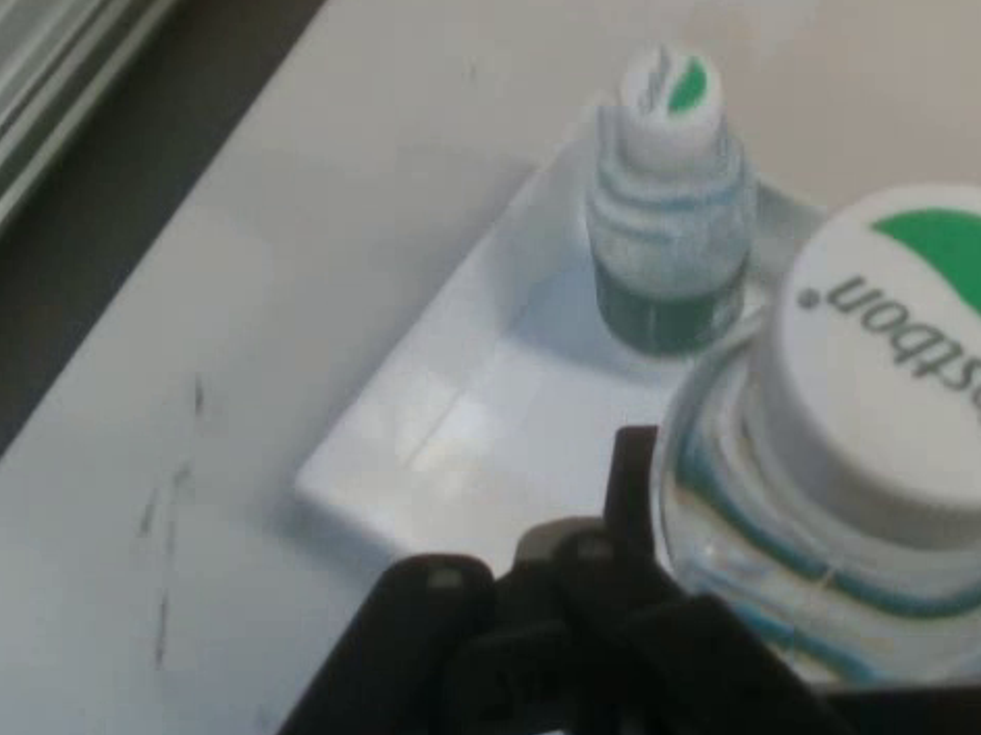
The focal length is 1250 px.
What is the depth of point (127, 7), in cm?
70.4
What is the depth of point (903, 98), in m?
0.609
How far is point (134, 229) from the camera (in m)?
0.812
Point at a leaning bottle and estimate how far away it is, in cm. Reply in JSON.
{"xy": [666, 219], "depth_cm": 42.2}
